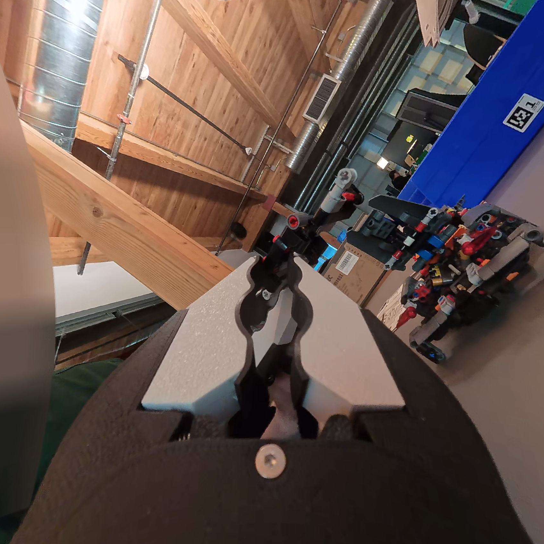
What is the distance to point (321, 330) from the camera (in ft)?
0.274

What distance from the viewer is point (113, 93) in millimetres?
2455

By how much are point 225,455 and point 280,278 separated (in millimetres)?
112

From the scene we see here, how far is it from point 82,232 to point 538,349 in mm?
1158

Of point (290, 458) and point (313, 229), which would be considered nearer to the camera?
point (290, 458)

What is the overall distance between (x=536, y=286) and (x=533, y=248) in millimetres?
49

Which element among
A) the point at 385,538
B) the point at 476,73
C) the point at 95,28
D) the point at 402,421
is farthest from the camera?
the point at 476,73

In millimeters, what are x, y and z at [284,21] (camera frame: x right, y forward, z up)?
(171, 3741, 3437)

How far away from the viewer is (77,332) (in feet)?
9.491

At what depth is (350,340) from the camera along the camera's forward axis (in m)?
0.080

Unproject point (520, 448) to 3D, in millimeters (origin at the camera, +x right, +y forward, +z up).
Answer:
(116, 115, -83)

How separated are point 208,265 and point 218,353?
0.785 metres

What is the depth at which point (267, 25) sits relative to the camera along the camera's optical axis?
3551 mm

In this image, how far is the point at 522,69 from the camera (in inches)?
13.80

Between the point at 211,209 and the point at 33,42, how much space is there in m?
3.462

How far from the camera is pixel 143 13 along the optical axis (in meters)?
2.315

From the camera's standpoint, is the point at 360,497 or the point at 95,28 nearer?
the point at 360,497

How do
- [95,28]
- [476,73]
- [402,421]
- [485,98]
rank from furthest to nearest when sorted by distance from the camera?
1. [476,73]
2. [95,28]
3. [485,98]
4. [402,421]

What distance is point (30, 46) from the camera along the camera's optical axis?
1368 mm

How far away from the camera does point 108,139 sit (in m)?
2.246

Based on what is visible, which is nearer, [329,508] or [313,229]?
[329,508]

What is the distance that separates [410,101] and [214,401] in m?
1.858

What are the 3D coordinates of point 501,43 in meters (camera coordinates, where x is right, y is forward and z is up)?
(1.873, 2.186, 1.844)
